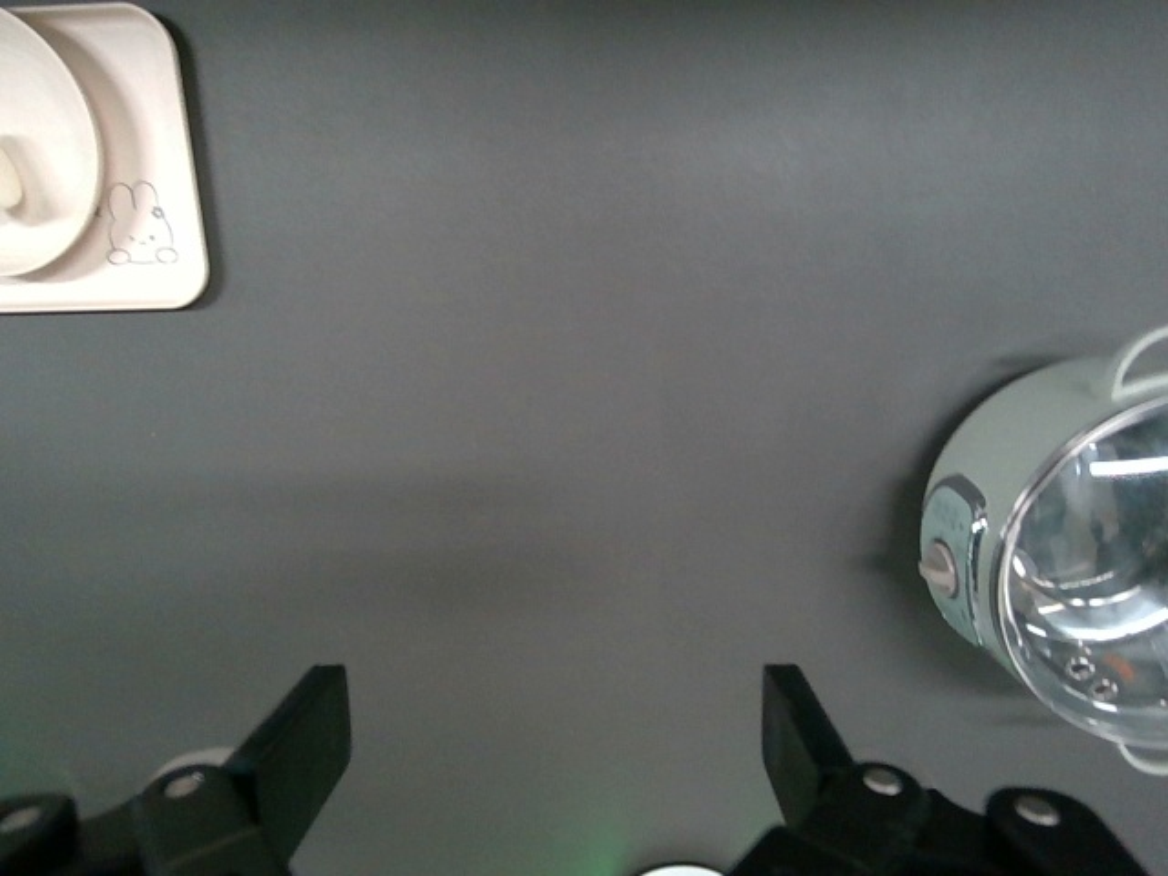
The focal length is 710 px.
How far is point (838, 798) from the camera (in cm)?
10.3
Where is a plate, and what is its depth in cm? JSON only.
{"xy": [46, 128], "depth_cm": 55.1}
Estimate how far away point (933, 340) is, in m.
0.544
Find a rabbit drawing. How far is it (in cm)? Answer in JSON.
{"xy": [137, 219], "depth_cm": 56.2}
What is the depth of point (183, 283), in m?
0.571
